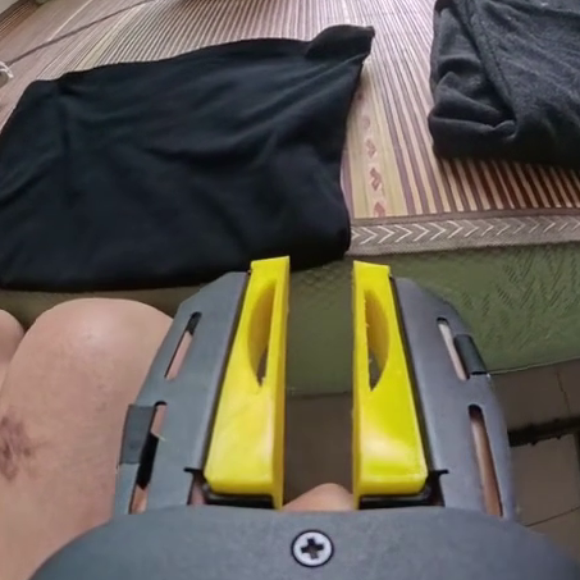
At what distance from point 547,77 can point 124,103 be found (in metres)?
0.512

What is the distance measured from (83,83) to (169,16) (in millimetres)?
262

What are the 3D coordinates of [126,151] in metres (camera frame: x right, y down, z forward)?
(-0.192, -0.156, 0.375)

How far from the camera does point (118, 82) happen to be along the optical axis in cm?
45.5

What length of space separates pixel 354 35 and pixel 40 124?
45.8 centimetres

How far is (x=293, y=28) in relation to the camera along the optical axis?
0.460 metres

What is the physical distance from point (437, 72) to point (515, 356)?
1.008ft

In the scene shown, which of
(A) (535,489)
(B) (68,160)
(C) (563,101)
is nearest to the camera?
(C) (563,101)

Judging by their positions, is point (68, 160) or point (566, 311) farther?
point (68, 160)

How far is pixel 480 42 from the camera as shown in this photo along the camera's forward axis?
0.311m

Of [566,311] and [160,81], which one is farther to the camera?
[160,81]

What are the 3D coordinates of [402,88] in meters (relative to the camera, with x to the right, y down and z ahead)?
(0.123, -0.226, 0.351)

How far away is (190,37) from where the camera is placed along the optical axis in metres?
0.502

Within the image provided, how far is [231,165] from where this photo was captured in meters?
0.322

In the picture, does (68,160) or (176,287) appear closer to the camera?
(176,287)

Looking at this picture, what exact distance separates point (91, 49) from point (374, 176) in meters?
0.664

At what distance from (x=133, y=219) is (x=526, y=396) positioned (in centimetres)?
81.0

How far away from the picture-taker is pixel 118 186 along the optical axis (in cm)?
35.0

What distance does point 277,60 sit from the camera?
0.404m

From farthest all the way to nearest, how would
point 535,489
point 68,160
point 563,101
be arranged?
point 535,489
point 68,160
point 563,101

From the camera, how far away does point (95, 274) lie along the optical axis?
0.303 meters

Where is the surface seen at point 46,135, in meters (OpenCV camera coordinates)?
(-0.350, -0.212, 0.419)

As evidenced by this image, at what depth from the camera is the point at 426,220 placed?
27.3cm
